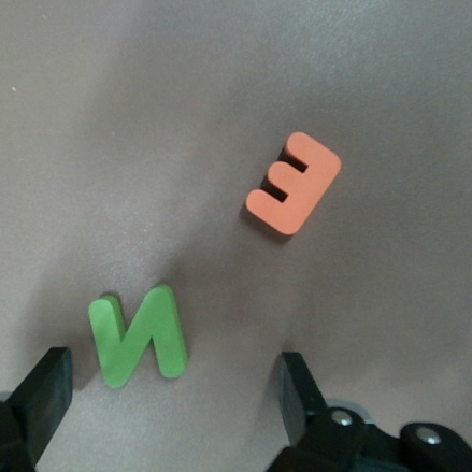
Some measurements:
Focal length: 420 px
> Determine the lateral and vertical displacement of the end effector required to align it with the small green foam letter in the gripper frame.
left by 0.2 in / up by 1.1 in
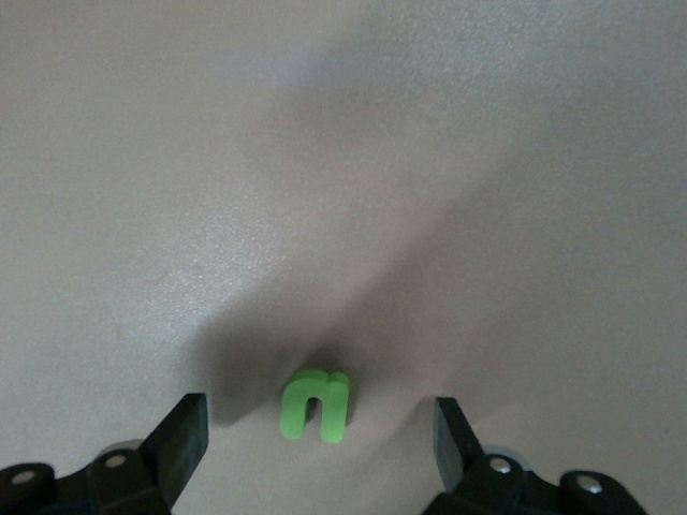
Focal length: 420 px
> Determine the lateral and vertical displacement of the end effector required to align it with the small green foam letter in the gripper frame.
left by 0.1 in / up by 0.8 in
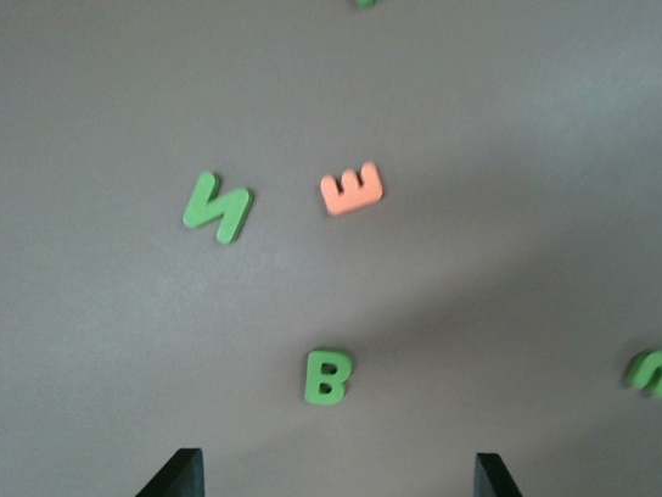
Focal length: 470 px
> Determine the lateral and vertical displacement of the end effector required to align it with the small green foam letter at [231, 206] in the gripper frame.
left by 2.6 in / up by 4.1 in
